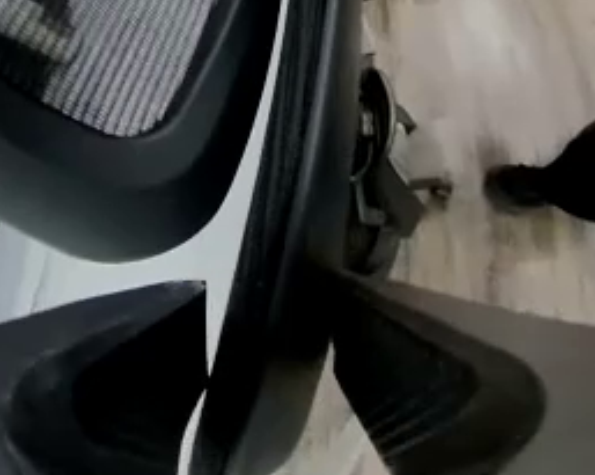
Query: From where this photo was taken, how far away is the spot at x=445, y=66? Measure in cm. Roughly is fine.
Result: approx. 114 cm
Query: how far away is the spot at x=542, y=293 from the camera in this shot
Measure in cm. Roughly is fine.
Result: approx. 102 cm
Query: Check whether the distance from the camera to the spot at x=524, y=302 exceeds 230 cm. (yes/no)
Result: no
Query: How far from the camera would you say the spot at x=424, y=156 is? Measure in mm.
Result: approx. 1175 mm
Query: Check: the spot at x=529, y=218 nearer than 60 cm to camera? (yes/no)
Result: no
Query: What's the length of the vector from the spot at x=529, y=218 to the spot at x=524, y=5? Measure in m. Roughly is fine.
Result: approx. 0.80 m
